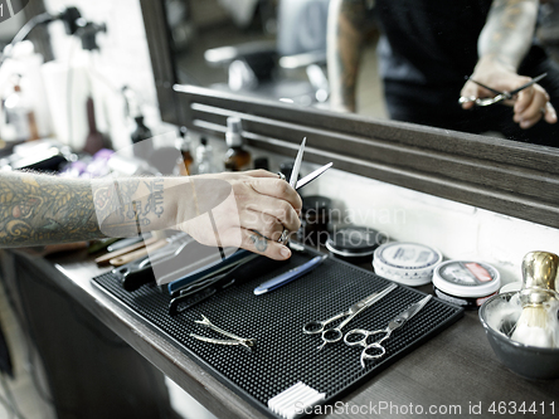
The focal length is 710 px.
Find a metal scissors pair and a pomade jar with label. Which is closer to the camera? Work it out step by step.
Metal scissors pair: at (302, 180), depth: about 86.3 cm
Pomade jar with label: at (406, 262), depth: about 96.0 cm
Compare the depths: 86.3 < 96.0
Answer: metal scissors pair
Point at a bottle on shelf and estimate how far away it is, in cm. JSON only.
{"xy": [18, 117], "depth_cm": 173.5}
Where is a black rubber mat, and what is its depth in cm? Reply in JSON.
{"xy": [287, 325], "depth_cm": 86.9}
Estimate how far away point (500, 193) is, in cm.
87.9
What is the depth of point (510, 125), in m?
0.875
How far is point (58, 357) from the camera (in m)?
1.408
